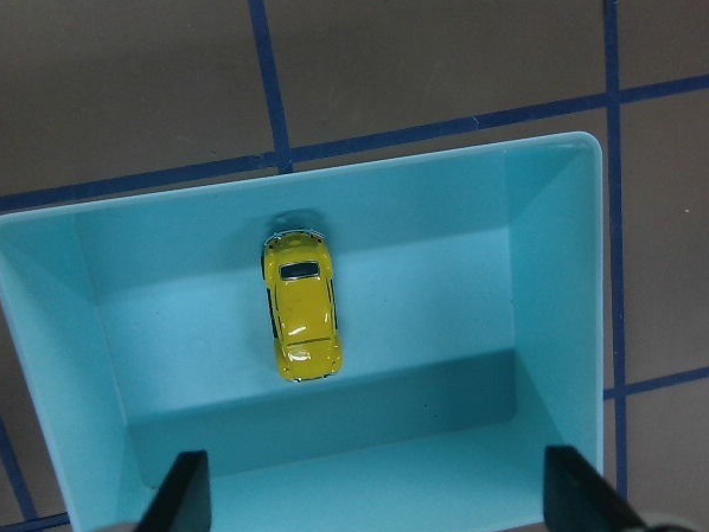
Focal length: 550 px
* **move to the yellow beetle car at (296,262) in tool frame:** Left 36 mm, up 40 mm, forward 201 mm
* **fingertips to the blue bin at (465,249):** Right 85 mm, up 45 mm, forward 247 mm
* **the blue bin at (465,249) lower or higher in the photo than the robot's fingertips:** Higher
